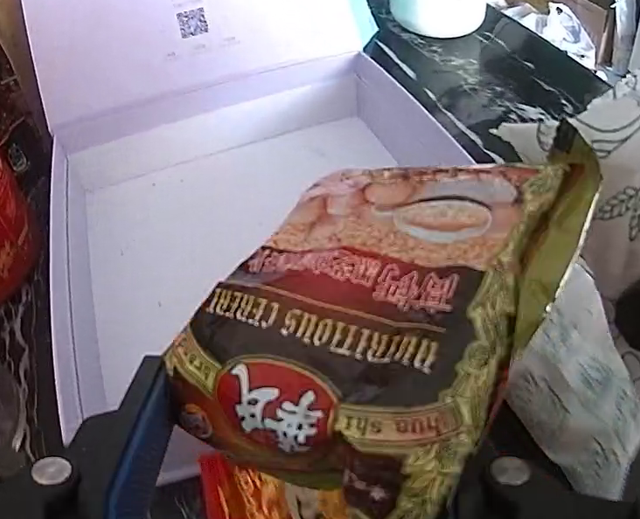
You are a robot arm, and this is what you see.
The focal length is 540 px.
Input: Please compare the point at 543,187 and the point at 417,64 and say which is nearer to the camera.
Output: The point at 543,187 is closer.
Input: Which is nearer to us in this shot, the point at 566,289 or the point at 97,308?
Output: That's the point at 566,289.
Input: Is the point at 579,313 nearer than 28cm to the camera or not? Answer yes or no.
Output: yes
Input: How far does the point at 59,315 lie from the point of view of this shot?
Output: I'd estimate 22.8cm.
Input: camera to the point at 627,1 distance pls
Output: Its depth is about 158.5cm.
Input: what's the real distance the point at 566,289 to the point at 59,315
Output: They're about 23.1cm apart.
